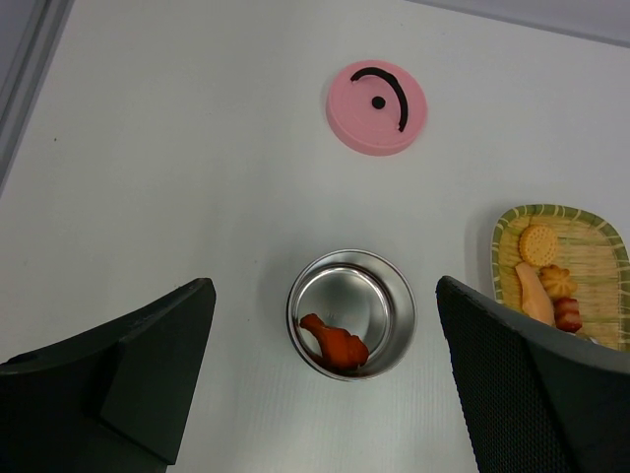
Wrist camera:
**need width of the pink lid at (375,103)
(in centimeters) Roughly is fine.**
12 centimeters

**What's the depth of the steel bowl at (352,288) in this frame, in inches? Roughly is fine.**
16 inches

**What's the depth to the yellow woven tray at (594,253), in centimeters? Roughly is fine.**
44 centimeters

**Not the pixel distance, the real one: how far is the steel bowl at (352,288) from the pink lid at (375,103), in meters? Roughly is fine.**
0.22 meters

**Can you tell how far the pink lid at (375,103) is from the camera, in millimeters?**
459 millimeters

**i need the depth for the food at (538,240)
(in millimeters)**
432 millimeters

